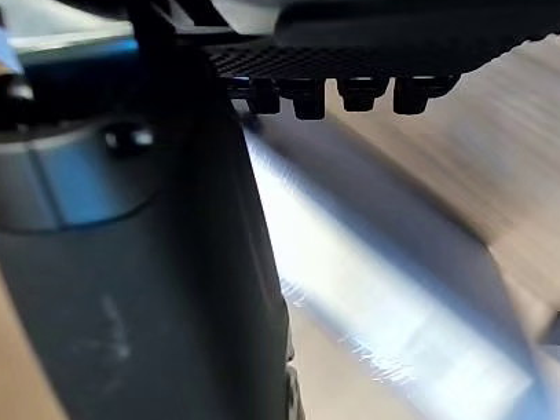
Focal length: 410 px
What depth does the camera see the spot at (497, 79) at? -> approx. 19.8 cm
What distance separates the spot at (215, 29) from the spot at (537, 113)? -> approx. 20.0 cm
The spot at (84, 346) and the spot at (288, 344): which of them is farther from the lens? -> the spot at (288, 344)
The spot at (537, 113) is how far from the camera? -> approx. 19.6 cm
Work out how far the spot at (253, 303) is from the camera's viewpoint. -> approx. 6.5 cm
